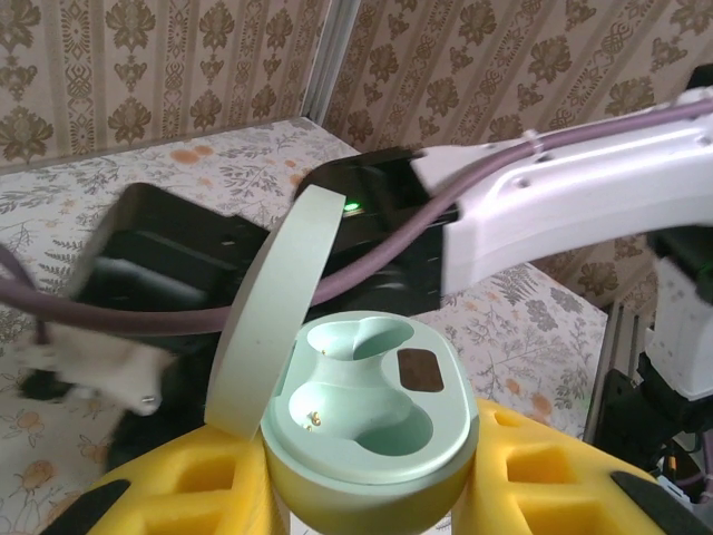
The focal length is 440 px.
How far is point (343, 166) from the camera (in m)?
0.219
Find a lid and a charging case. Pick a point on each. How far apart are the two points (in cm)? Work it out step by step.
Lid: at (269, 311), depth ≈ 6.6 cm
Charging case: at (360, 400), depth ≈ 8.2 cm
Difference in the image plane ≈ 2.3 cm
Depth difference = 8.2 - 6.6 = 1.6 cm
Straight-line distance = sqrt(difference in the image plane^2 + depth difference^2) = sqrt(2.3^2 + 1.6^2) = 2.8 cm
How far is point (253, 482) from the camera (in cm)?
6.2
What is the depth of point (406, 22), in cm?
80.4
